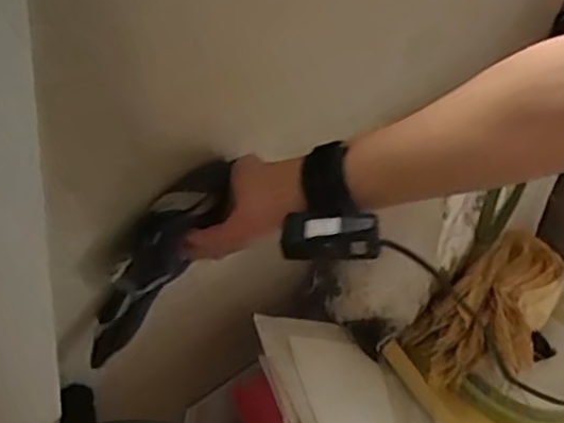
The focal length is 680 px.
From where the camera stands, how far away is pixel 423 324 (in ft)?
2.793

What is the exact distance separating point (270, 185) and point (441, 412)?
410 mm

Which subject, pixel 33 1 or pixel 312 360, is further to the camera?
pixel 312 360

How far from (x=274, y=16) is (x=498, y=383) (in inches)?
19.75

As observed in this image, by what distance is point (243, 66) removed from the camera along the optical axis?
785 mm

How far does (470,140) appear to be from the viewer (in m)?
0.460

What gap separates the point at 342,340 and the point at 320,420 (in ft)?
0.529

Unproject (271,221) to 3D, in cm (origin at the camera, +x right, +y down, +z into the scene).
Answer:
(-0.9, 0.9, 58.1)

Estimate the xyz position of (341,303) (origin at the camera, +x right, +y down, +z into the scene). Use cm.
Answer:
(8.0, 12.4, 92.2)

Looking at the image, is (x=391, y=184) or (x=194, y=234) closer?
(x=391, y=184)

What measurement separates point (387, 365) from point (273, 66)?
1.342 feet

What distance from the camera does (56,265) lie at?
599mm

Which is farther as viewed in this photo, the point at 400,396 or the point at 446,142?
the point at 400,396

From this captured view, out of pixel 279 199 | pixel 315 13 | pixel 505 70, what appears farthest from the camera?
pixel 315 13

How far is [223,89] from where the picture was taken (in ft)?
2.576

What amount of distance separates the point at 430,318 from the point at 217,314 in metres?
0.264

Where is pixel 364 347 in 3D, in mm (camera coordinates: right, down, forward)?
(113, 186, 942)

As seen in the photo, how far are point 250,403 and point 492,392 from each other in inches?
11.94

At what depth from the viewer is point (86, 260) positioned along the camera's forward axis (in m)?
0.616

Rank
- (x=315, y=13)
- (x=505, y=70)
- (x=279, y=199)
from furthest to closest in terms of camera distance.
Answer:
(x=315, y=13) → (x=279, y=199) → (x=505, y=70)

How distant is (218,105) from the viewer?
789 mm

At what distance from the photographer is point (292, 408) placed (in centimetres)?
77.5

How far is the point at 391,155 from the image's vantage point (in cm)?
48.1
